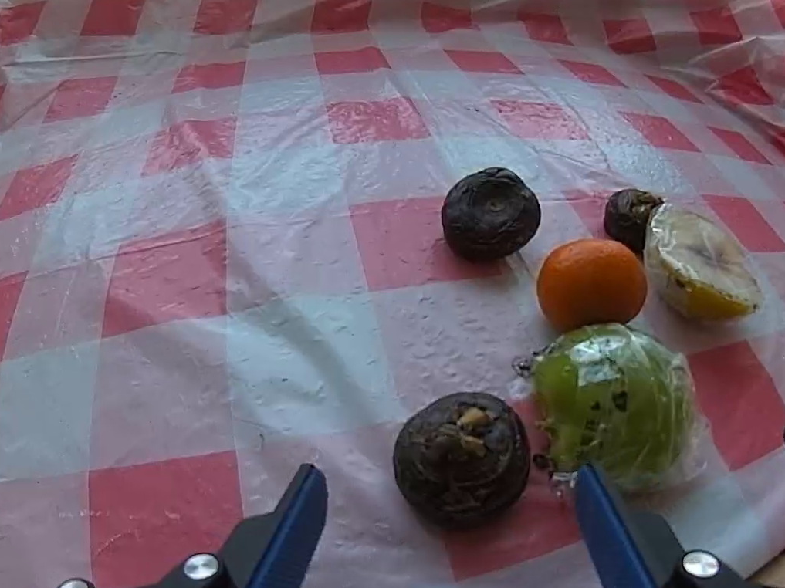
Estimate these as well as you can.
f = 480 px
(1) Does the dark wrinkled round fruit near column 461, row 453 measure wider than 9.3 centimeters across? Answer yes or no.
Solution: No.
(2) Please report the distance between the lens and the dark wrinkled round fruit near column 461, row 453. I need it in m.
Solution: About 0.124 meters.
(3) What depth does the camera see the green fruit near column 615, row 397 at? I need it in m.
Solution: About 0.130 meters.
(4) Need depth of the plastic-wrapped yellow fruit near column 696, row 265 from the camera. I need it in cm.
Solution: About 17.8 centimeters.
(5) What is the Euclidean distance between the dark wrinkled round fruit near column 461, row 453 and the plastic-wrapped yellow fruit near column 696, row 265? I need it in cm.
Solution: About 13.0 centimeters.
